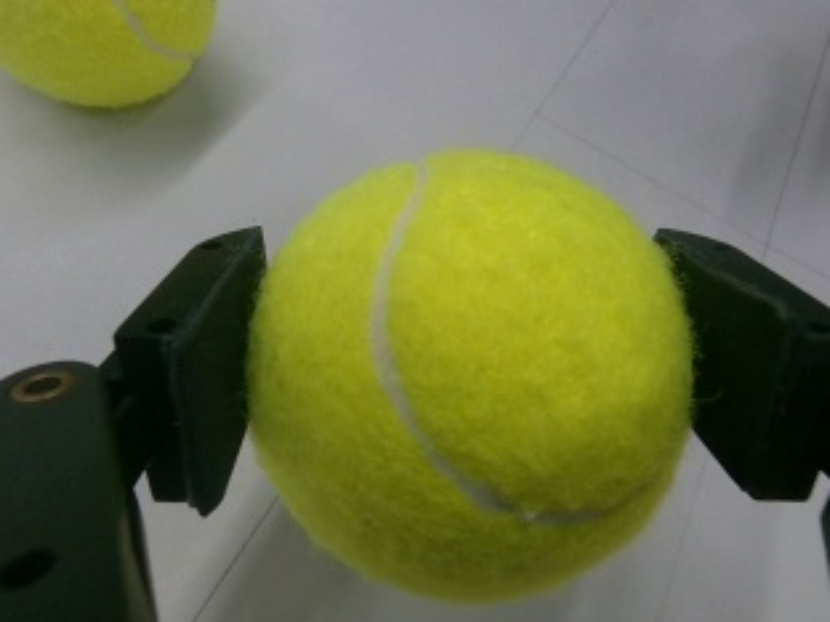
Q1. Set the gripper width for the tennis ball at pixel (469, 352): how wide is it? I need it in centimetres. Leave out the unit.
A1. 6.4

